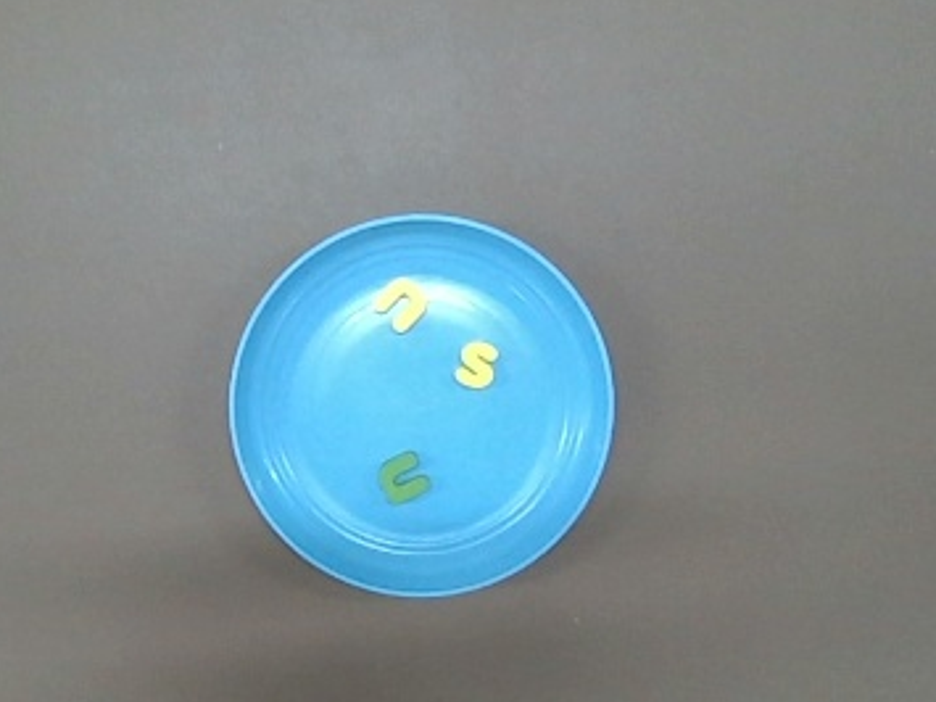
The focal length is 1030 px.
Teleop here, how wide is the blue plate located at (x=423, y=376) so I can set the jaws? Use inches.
7.7 inches
